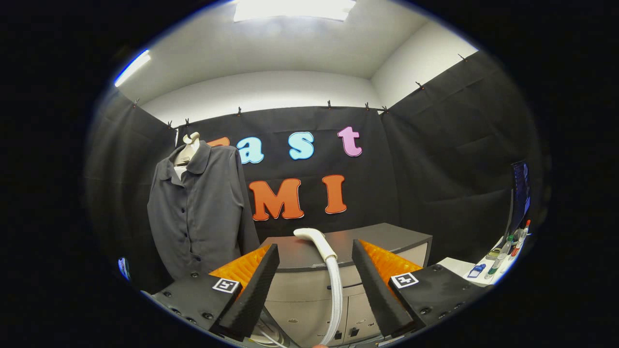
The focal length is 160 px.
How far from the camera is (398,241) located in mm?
393

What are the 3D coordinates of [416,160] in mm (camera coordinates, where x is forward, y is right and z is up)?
(1058, 807, 183)

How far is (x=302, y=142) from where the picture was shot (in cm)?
122.9

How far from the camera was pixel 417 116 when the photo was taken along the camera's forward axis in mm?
973

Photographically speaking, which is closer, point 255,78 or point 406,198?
point 406,198

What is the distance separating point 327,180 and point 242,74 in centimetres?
255.0

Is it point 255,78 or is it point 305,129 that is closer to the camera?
point 305,129

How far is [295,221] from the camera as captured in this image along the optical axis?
115.3 centimetres

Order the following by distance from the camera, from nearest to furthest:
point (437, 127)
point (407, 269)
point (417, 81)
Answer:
point (407, 269), point (437, 127), point (417, 81)

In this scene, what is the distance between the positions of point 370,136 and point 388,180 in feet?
1.564

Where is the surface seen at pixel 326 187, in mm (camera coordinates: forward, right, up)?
(1210, 94, -65)

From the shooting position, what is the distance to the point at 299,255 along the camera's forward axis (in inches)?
16.25

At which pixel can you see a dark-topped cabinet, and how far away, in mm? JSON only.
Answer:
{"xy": [387, 236], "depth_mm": 465}

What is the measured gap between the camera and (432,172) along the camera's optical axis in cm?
91.9

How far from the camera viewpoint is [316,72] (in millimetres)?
2129

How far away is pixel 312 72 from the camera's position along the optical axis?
6.936 ft

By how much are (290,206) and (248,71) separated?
2649 millimetres

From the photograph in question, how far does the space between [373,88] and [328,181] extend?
2.361 m
